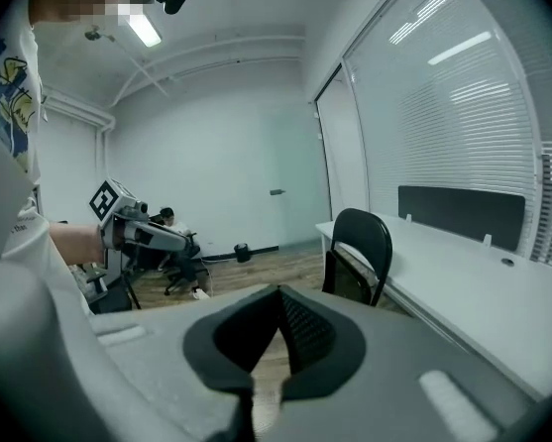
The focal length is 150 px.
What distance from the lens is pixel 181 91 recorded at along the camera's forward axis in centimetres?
182.1

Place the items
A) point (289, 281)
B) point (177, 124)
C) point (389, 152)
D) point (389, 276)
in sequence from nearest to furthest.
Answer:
point (389, 276) → point (389, 152) → point (289, 281) → point (177, 124)

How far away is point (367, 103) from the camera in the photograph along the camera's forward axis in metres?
0.950

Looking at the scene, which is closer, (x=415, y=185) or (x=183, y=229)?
(x=415, y=185)

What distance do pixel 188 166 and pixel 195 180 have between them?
0.260 metres

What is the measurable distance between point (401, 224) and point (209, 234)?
8.180ft

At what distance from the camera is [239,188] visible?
224.9 cm

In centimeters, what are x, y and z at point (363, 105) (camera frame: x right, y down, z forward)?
(78.9, -103.0, 100.6)

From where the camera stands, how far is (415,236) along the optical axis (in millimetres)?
636

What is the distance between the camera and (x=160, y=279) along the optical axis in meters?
1.967

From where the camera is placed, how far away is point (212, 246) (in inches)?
95.35

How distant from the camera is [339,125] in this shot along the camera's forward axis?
1590 mm

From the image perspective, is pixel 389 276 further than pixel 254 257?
No

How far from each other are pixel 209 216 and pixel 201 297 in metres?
1.264

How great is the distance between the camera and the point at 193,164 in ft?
6.925

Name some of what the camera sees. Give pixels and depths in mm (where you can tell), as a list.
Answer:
- long white bench (476,291)
- wooden floor (250,274): 1995 mm
- closed door (293,206): 2230 mm
- black folding chair (360,249)

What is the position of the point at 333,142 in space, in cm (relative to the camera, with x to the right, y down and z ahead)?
(80.3, -109.2, 183.7)

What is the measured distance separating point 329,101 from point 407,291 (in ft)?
7.391
